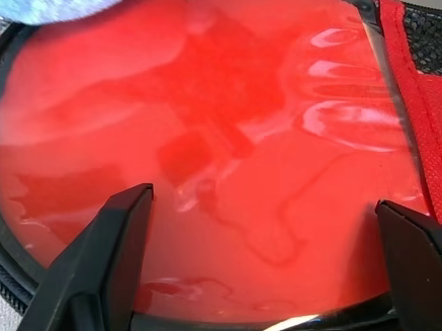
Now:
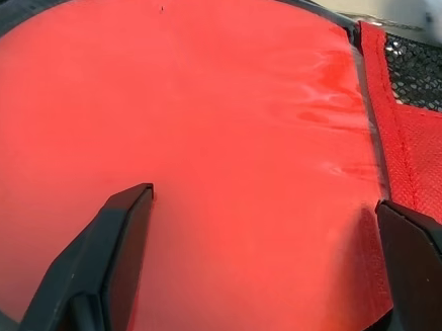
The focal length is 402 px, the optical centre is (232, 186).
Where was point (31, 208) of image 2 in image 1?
[70, 173]
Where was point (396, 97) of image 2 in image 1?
[417, 68]
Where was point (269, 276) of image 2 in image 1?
[301, 233]
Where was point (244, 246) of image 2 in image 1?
[274, 205]
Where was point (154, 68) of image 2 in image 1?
[181, 49]
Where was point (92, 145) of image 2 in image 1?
[125, 117]
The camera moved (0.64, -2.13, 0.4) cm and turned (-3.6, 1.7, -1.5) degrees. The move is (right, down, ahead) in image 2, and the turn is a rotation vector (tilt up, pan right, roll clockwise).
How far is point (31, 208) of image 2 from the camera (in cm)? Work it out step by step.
Match in image 1: (70, 173)
Lens distortion: small
Without the rotation = (70, 173) rotated by (3.6, -1.7, 1.5) degrees = (56, 143)
Shift in y = 143 - 208 = -65 px
Pixels from centre = 143 - 186 = -43 px
Depth = (focal length · move down - pixels from centre · move ahead) / shift = (402 · (-2.13) - (-43) · 0.4) / (-65) = (-856.26 - (-17.2)) / (-65) = -839.06 / (-65) = 12.9 cm
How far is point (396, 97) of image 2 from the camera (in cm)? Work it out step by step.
Match in image 1: (417, 68)
Lens distortion: small
Without the rotation = (417, 68) rotated by (3.6, -1.7, 1.5) degrees = (410, 47)
Shift in y = 47 - 97 = -50 px
Pixels from centre = 47 - 186 = -139 px
Depth = (focal length · move down - pixels from centre · move ahead) / shift = (402 · (-2.13) - (-139) · 0.4) / (-50) = (-856.26 - (-55.6)) / (-50) = -800.66 / (-50) = 16.0 cm
